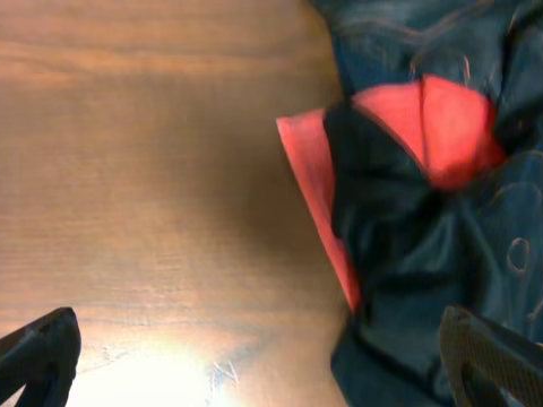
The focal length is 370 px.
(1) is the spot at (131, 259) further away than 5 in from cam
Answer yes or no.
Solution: yes
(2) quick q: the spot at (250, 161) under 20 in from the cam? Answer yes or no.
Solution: yes
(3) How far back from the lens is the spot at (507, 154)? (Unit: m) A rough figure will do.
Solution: About 0.24 m from the camera.
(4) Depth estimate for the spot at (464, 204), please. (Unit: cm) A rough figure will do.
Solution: Approximately 21 cm.
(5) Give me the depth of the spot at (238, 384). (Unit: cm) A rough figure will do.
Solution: 22 cm or so.
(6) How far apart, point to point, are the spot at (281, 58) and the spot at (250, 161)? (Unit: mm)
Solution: I get 82 mm.
